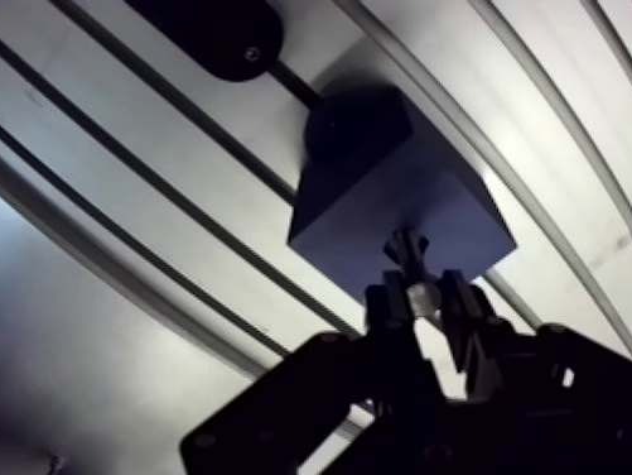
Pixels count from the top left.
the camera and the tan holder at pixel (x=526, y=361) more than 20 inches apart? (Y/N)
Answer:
No tan holder in view, so I can't say.
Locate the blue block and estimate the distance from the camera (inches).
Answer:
(x=366, y=177), 7.6 inches
